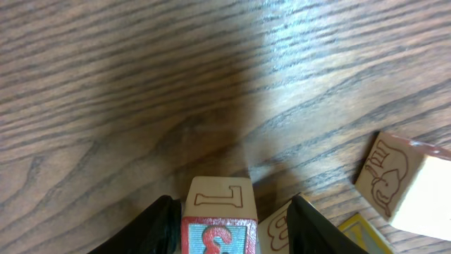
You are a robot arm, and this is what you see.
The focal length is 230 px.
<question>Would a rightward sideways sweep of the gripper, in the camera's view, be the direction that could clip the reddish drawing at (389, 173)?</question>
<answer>Yes</answer>
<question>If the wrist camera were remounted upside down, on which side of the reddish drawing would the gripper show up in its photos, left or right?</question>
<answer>Right</answer>
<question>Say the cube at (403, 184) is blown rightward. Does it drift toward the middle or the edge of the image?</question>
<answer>The edge</answer>
